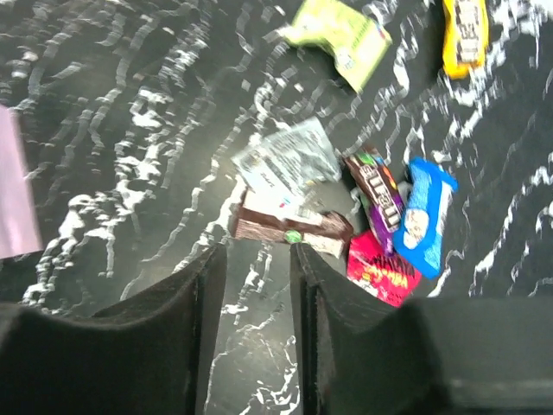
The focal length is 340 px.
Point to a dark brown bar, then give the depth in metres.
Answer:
(289, 227), 0.349 metres

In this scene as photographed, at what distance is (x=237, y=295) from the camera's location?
370 millimetres

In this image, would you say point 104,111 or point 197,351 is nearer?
point 197,351

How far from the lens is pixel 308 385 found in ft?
0.332

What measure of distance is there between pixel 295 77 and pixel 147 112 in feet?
0.550

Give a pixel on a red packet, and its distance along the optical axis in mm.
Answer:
[381,268], 366 mm

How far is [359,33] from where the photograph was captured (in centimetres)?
36.8

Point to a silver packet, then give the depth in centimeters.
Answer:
[284, 163], 34.4 centimeters

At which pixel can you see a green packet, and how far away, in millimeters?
(338,33), 360 millimeters

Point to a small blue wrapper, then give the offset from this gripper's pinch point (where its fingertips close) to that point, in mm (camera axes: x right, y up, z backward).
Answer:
(422, 216), offset (152, 11, -184)

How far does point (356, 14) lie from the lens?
0.369m

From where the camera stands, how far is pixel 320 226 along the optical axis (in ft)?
1.131

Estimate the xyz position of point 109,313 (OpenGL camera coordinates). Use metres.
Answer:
(-0.037, -0.022, -0.073)

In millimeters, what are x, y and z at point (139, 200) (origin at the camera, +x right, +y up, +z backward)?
(-147, 11, -362)

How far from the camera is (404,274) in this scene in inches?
14.51

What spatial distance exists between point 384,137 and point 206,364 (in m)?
0.344

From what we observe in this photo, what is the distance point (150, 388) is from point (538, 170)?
0.489m

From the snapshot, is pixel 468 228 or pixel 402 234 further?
pixel 468 228

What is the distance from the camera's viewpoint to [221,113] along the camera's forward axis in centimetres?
37.2

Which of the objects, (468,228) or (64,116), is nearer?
(64,116)

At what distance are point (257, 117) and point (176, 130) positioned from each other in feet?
0.290

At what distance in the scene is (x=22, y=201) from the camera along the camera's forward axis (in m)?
0.351
